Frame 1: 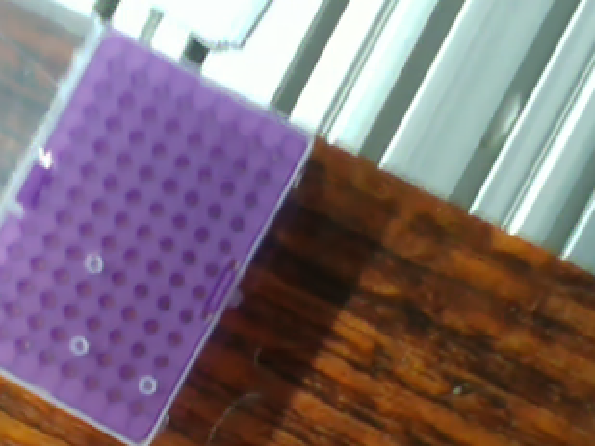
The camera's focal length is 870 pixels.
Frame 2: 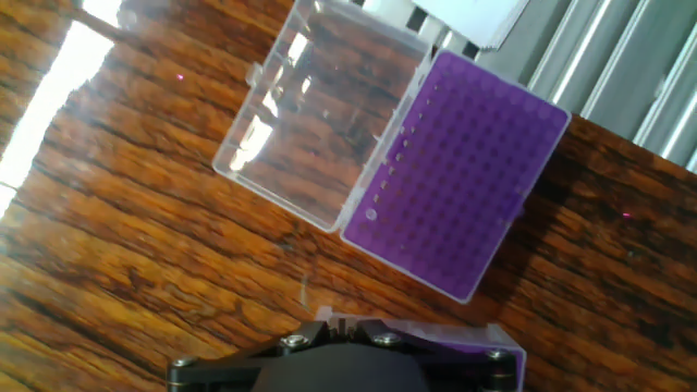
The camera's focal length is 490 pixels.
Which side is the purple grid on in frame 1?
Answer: left
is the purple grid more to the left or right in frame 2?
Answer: right
